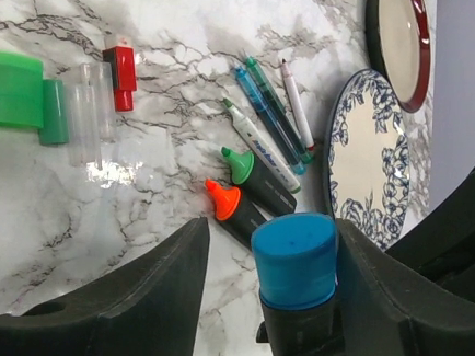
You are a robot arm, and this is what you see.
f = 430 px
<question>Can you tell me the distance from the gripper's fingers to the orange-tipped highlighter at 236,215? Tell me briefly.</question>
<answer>roughly 5.9 inches</answer>
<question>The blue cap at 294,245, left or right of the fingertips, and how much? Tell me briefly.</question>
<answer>0.3 inches right, more or less.</answer>
